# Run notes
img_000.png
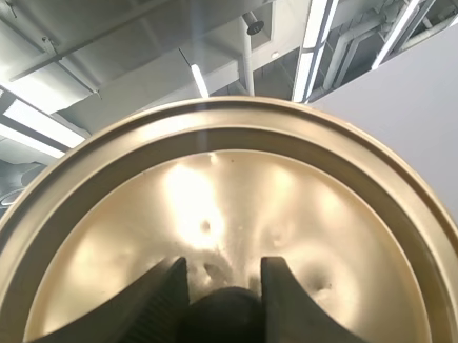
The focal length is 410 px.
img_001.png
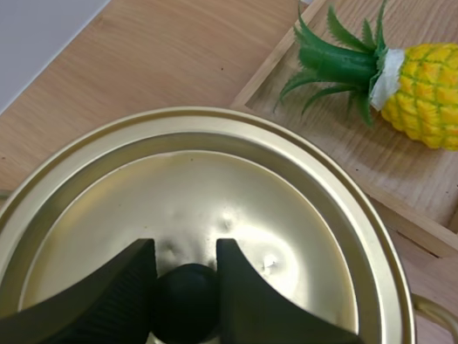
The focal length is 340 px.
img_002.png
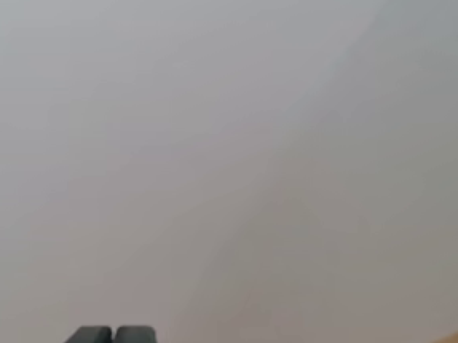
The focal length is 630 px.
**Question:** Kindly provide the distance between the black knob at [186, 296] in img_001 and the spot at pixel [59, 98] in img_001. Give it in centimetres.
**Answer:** My estimate is 20 cm.

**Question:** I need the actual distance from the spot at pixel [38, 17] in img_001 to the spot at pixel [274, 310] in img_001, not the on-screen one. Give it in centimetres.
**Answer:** Estimated: 26 cm.

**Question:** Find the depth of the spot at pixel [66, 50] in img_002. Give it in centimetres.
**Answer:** Around 51 cm.

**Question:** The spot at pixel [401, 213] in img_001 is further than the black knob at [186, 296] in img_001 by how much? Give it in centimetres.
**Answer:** The gap is 8 cm.

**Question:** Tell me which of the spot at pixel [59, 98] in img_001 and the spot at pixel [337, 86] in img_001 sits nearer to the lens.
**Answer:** I'd say the spot at pixel [337, 86] in img_001.

